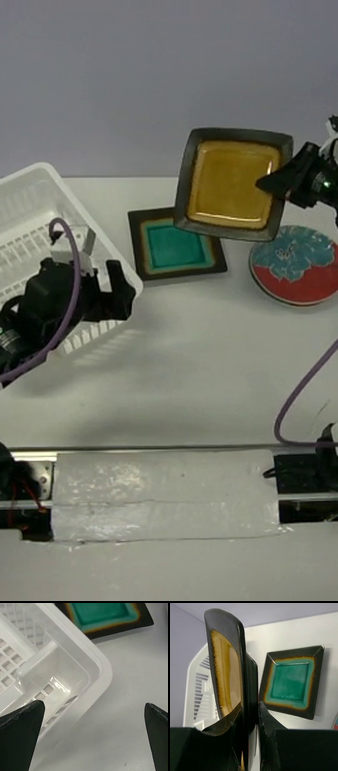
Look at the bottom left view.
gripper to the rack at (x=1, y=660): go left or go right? left
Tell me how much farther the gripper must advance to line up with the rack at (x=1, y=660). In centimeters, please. 15.8
